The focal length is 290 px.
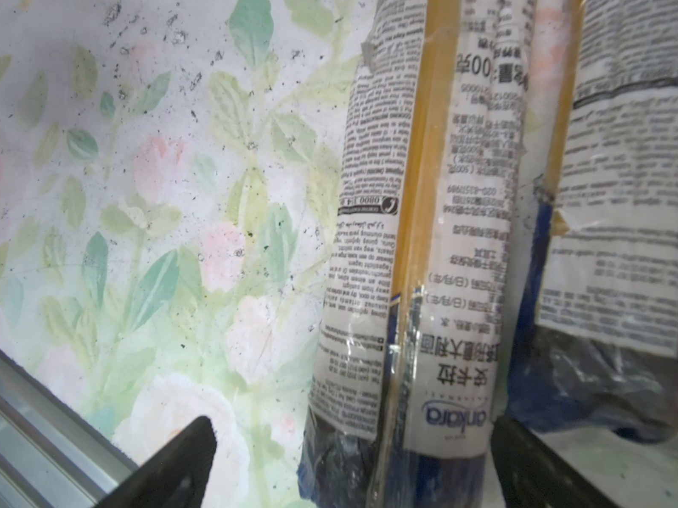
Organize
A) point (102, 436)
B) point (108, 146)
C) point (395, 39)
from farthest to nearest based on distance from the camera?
point (108, 146)
point (102, 436)
point (395, 39)

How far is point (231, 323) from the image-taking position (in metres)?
0.167

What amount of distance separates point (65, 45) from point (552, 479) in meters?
0.375

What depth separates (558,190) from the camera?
110 mm

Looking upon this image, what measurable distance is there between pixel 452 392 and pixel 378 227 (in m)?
0.066

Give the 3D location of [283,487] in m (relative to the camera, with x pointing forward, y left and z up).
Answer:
(0.146, 0.029, -0.114)

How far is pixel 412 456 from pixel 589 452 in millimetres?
78

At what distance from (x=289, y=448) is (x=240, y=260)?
3.93 inches

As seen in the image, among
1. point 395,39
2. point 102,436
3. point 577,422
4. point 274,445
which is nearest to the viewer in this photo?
point 577,422

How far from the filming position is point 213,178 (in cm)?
18.5

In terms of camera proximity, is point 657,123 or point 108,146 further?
point 108,146

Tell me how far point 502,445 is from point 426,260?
6.2 centimetres

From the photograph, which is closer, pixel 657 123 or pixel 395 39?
pixel 657 123

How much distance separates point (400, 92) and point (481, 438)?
13.6 centimetres

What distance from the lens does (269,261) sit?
0.544 ft

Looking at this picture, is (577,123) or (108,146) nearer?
(577,123)

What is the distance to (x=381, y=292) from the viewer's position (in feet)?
0.375

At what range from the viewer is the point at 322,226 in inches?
6.31

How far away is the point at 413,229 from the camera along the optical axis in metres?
0.114

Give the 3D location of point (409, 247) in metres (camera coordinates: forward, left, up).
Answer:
(0.114, -0.028, 0.002)

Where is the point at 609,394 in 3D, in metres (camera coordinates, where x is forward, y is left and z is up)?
(0.086, -0.088, -0.043)

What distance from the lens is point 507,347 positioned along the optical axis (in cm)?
12.3

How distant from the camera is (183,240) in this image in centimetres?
18.5
